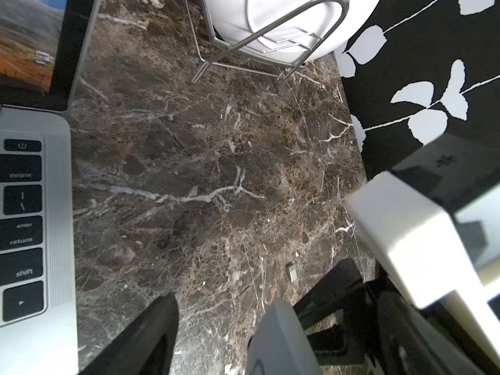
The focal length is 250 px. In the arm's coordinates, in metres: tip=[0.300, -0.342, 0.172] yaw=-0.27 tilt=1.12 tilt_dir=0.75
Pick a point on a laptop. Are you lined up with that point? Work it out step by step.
Laptop: pixel (14, 3)
Where the gripper would land if lowered vertically: (127, 292)
Offset right in the picture: about -0.105 m
Offset up in the picture: about 0.124 m
Picture right, in the arm's axes = (cos(yaw), sin(yaw)) = (cos(-0.27), sin(-0.27)) = (0.964, -0.267)
Picture up, in the arm's axes = (-sin(yaw), cos(yaw)) = (0.267, 0.964)
Move = offset right * picture right + offset up * picture up = -0.105 * (0.964, -0.267) + 0.124 * (0.267, 0.964) = (-0.068, 0.148) m
Goal = tip + move = (0.300, -0.342) + (-0.068, 0.148) = (0.232, -0.194) m
Distance to move = sqrt((-0.068)^2 + 0.148^2) = 0.163 m
Lined up (within 0.02 m)? 0.163 >= 0.02, so no
